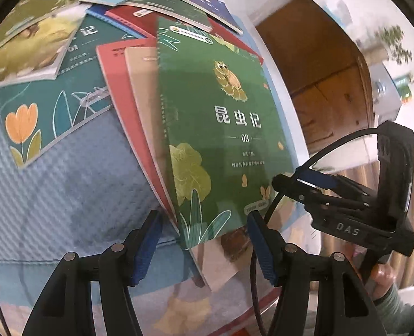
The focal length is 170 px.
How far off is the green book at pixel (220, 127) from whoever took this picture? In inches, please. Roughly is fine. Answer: 5
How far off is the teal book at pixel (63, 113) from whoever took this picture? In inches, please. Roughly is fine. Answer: 3
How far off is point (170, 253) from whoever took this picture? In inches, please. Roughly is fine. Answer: 4
